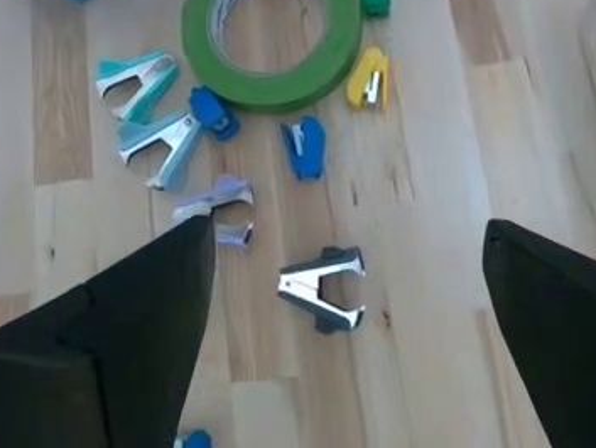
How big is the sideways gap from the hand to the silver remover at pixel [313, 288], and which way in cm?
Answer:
0.4cm left.
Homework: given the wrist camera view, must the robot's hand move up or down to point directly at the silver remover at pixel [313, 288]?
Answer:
Down.
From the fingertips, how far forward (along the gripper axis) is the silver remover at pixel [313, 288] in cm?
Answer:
Roughly 18.3cm.
